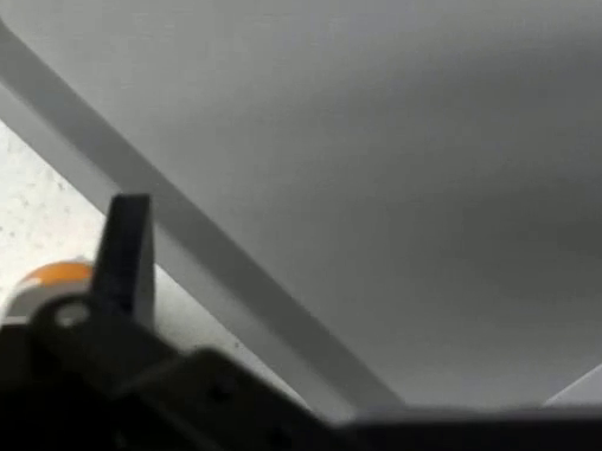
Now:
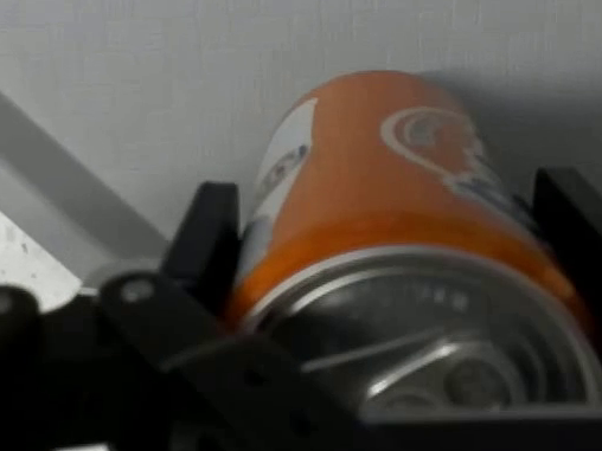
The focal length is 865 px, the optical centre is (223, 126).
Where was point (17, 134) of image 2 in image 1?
[57, 98]
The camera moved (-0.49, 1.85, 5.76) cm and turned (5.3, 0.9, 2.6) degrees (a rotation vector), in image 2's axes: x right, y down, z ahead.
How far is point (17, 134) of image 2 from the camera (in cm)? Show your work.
Same point in image 1: (57, 98)
Lens distortion: small
Without the rotation = (57, 98) rotated by (-5.3, -0.9, -2.6) degrees = (43, 186)
Shift in y = 186 − 134 = 52 px
Pixels from centre = 186 − 126 = 60 px
Depth = (focal length × move down − pixels from centre × move ahead) ÷ shift = (865 × 1.85 − 60 × 5.76) ÷ 52 = (1600.25 − 345.6) ÷ 52 = 1254.65 ÷ 52 = 24.1 cm
